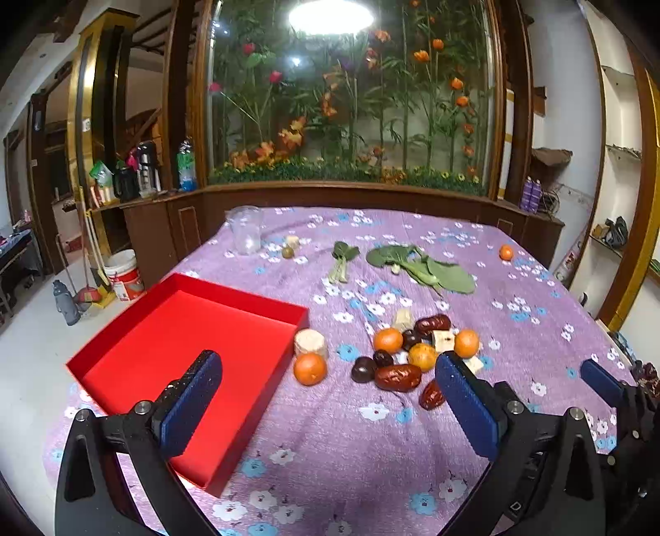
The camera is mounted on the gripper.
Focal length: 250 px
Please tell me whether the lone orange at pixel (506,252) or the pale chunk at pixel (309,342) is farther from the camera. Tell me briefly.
The lone orange sits farther back.
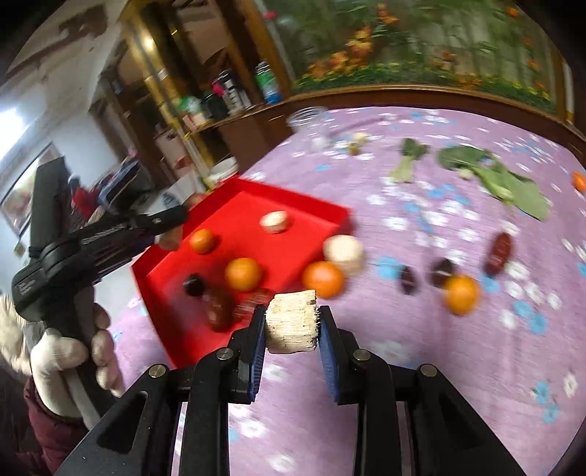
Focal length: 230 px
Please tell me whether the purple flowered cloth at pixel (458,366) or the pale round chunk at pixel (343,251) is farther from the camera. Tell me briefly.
The pale round chunk sits farther back.
